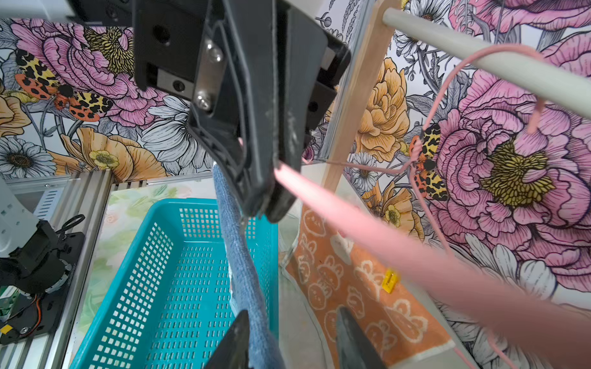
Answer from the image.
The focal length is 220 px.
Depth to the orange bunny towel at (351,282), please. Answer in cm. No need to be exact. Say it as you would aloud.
Thirty-four centimetres.
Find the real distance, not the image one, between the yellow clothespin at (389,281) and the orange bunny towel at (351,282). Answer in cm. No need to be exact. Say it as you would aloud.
Nine centimetres.
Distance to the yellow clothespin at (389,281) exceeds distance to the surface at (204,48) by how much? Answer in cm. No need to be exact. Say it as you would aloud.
Seventeen centimetres.
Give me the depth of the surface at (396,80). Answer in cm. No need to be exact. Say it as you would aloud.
Fifty-four centimetres.
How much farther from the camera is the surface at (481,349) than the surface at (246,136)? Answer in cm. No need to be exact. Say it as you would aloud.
Thirty-six centimetres.
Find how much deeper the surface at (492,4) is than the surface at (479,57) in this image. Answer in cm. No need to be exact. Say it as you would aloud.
Twenty-one centimetres.
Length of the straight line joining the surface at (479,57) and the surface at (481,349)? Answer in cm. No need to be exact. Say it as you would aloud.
Fifty-five centimetres.
